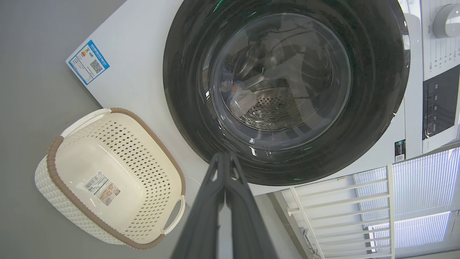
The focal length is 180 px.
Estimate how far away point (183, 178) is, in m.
0.473
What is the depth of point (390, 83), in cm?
28.4
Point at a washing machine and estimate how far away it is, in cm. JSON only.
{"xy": [144, 72], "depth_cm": 37.3}
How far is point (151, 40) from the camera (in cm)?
33.4
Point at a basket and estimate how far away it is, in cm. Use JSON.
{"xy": [118, 140], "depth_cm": 43.9}
